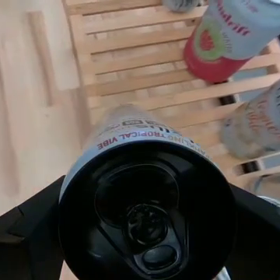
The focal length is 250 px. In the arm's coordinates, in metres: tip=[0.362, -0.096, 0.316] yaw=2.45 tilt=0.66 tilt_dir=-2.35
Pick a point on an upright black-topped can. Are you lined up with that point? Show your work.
Upright black-topped can: pixel (145, 204)
Going straight down, the gripper lands at: (141, 184)
Error right in the image ~ -0.005 m
Error up in the image ~ -0.010 m
Image right, in the arm's axes = (cos(yaw), sin(yaw)) = (cos(2.45), sin(2.45)) = (-0.770, 0.638)
Image up, in the arm's axes = (-sin(yaw), cos(yaw)) = (-0.638, -0.770)
Move = error right * image right + error up * image up = -0.005 * (-0.770, 0.638) + (-0.010) * (-0.638, -0.770) = (0.010, 0.005) m
Goal = tip + move = (0.362, -0.096) + (0.010, 0.005) = (0.372, -0.091) m
Distance to move = sqrt(0.010**2 + 0.005**2) = 0.011 m
Lined up (within 0.02 m)? 0.011 < 0.02, so yes
